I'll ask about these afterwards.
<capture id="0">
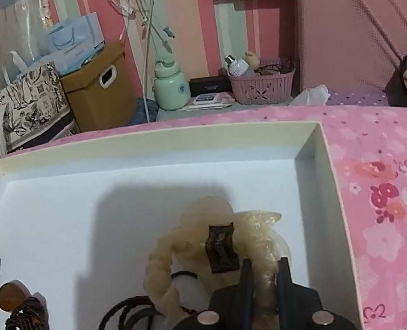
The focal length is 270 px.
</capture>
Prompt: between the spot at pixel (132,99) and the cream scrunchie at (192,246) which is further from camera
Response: The spot at pixel (132,99).

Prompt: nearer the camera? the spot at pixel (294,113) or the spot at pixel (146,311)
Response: The spot at pixel (146,311).

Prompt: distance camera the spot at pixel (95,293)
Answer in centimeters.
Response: Approx. 15 centimeters.

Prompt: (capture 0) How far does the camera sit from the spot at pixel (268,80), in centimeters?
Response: Approx. 74 centimeters.

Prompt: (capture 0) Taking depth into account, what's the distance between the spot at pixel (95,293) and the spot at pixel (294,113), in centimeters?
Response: Approx. 21 centimeters.

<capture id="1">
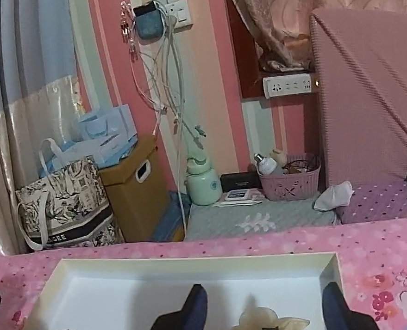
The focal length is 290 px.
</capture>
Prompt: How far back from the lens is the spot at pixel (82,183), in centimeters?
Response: Approx. 66 centimeters.

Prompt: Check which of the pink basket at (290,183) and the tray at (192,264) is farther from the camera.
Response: The pink basket.

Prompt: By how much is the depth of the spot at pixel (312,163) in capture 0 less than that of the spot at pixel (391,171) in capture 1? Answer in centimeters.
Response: 55 centimeters.

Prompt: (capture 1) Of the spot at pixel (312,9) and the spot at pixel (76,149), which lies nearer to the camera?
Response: The spot at pixel (312,9).

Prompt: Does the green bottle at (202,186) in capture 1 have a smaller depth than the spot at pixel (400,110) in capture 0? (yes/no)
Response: No.

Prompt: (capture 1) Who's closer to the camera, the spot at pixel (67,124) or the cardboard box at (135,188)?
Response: The cardboard box at (135,188).

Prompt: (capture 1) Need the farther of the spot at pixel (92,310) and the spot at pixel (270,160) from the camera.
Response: The spot at pixel (270,160).

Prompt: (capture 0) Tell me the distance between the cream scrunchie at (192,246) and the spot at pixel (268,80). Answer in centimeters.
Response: Approx. 70 centimeters.

